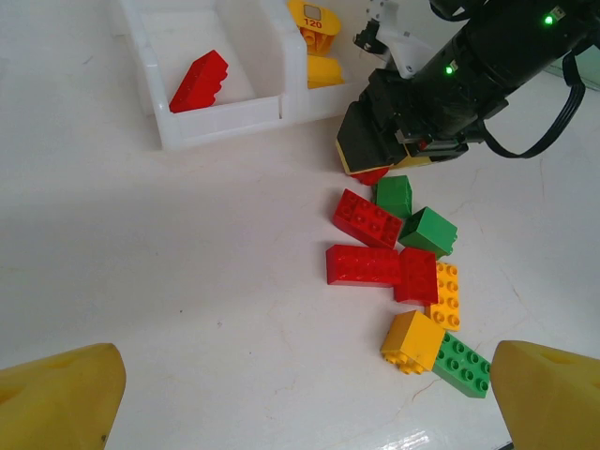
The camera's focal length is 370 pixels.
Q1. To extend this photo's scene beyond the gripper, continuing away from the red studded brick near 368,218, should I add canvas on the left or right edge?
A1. Left.

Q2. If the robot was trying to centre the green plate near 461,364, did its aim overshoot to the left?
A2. Yes.

